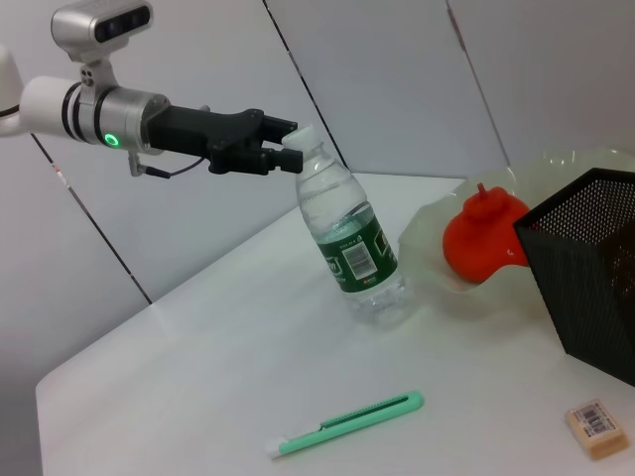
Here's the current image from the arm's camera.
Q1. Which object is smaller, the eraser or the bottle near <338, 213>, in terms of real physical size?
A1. the eraser

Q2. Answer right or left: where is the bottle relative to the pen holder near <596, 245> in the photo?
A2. left

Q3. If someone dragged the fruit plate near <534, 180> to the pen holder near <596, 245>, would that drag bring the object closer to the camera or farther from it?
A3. closer

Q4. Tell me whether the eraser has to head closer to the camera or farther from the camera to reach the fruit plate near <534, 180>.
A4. farther

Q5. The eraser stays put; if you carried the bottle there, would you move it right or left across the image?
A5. right

